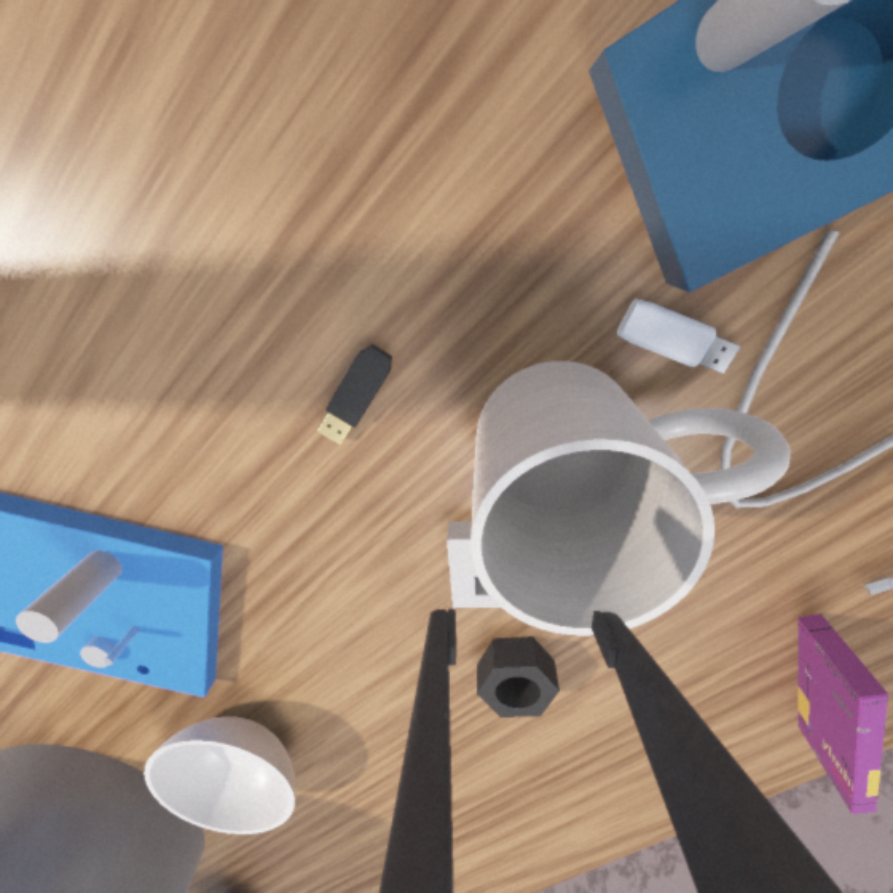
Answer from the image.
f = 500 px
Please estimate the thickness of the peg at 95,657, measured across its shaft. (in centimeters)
1.6

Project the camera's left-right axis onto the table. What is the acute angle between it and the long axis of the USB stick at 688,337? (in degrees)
20

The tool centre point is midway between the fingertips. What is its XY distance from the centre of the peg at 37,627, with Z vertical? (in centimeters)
21.5

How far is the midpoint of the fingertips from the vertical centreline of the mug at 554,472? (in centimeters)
2.2

